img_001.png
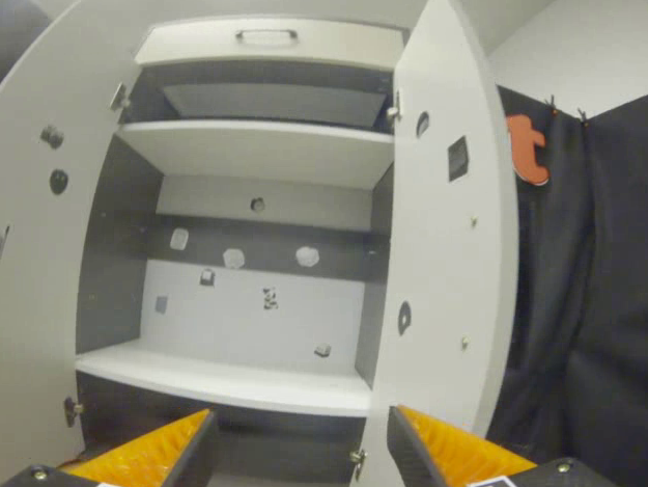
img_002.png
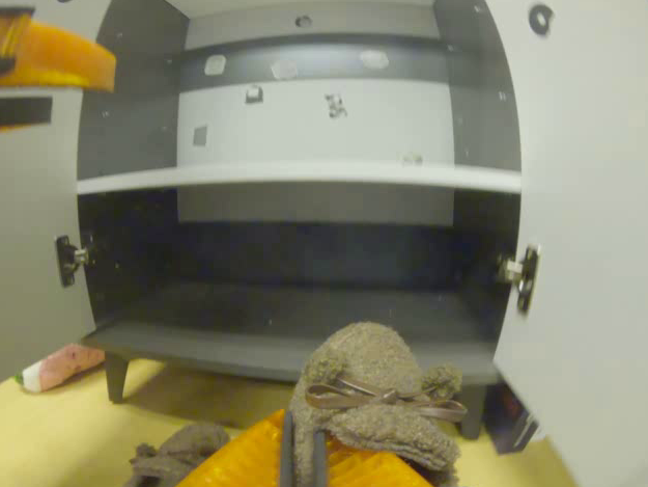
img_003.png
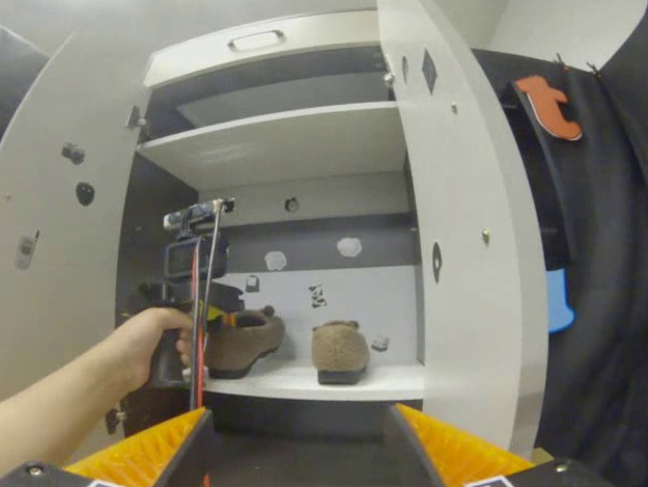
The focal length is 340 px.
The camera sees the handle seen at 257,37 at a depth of 53.4cm.
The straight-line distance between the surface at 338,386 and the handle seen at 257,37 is 70.1cm.
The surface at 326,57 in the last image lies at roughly 53.4cm from the camera.
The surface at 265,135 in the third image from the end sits 52.0cm from the camera.
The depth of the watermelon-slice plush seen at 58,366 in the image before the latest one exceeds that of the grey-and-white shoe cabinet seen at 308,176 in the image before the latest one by 5.1cm.
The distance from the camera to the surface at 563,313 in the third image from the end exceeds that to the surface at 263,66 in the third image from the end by 28.0cm.
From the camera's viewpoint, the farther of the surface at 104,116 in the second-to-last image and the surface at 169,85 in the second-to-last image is the surface at 169,85 in the second-to-last image.
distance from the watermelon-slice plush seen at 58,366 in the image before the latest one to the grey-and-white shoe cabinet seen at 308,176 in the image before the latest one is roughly 42.8cm
